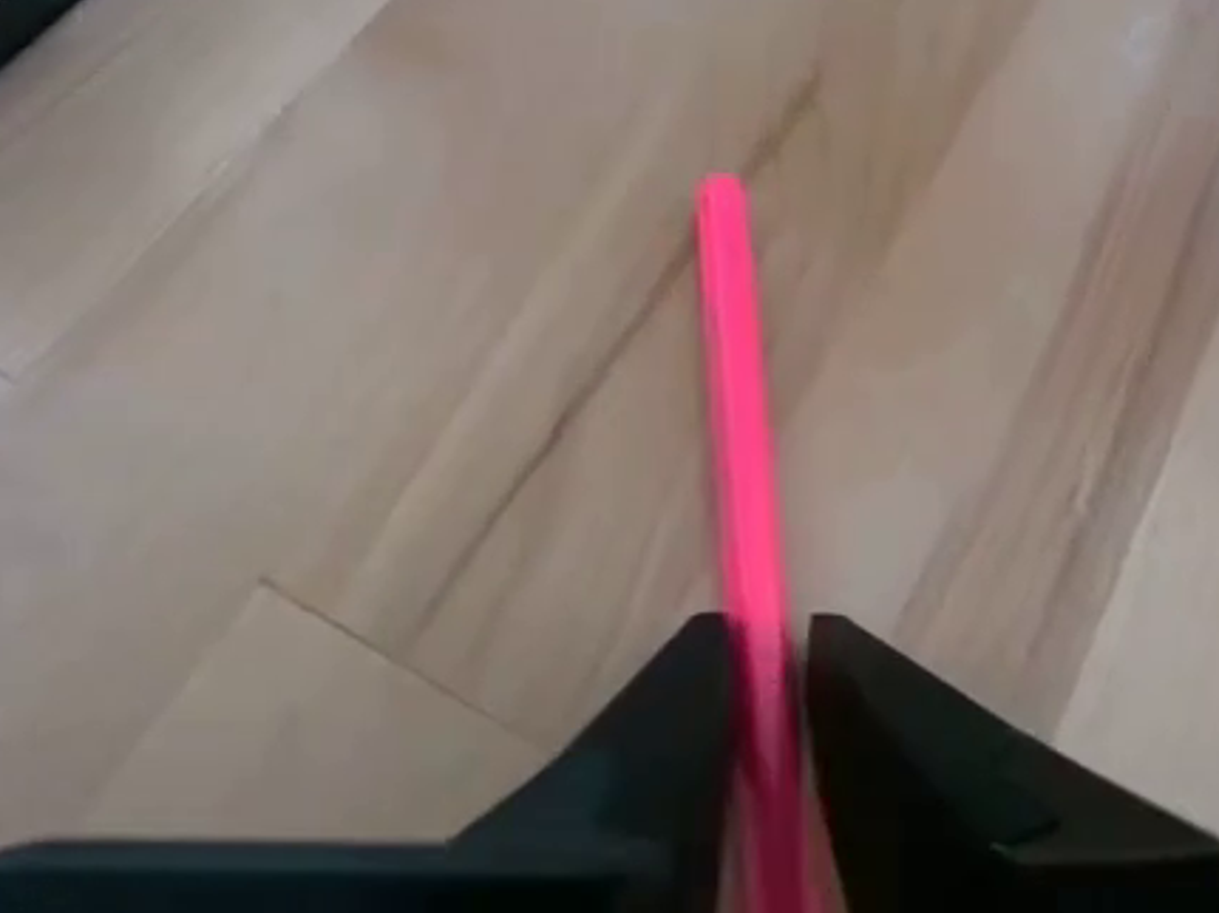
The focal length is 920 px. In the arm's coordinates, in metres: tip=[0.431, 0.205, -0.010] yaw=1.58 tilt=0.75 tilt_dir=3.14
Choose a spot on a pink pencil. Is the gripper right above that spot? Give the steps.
Pink pencil: at (781, 903)
Going straight down, the gripper lands at: (766, 651)
Error right in the image ≈ 0.000 m
Error up in the image ≈ -0.027 m
Image right, in the arm's axes = (cos(yaw), sin(yaw)) = (cos(1.58), sin(1.58)) = (-0.009, 1.000)
Image up, in the arm's axes = (-sin(yaw), cos(yaw)) = (-1.000, -0.009)
Move = error right × image right + error up × image up = 0.000 × (-0.009, 1.000) + (-0.027) × (-1.000, -0.009) = (0.027, 0.000) m
Target = tip + move = (0.431, 0.205) + (0.027, 0.000) = (0.458, 0.205) m
Length of the move = √(0.027² + 0.000²) = 0.027 m
Lined up (within 0.02 m)? 0.027 ≥ 0.02, so no
